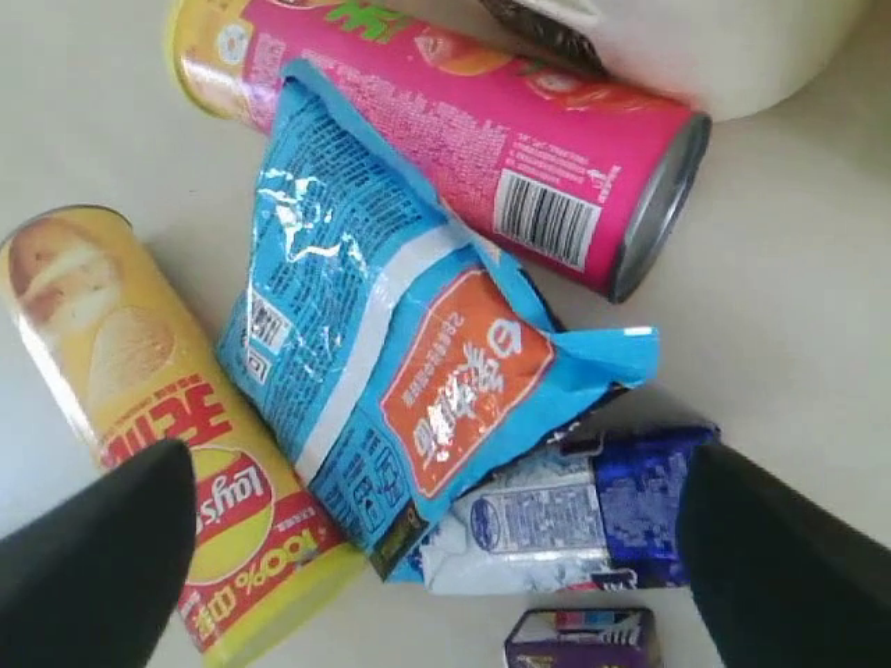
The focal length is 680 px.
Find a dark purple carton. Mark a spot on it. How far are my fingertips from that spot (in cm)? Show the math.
Where the fingertips would meet: pixel (440, 488), depth ~ 12.0 cm
Dark purple carton: pixel (617, 636), depth ~ 23.4 cm
Forward = object depth - fingertip depth = 23.4 - 12.0 = 11.4 cm
Right of the fingertips ~ 5.9 cm
Down from the fingertips ~ 8.0 cm
Total distance = sqrt(forward**2 + right**2 + down**2) = sqrt(11.4**2 + 5.9**2 + 8.0**2) = 15.1 cm
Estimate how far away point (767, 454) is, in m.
0.241
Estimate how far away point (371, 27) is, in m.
0.247
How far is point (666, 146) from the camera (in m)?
0.204
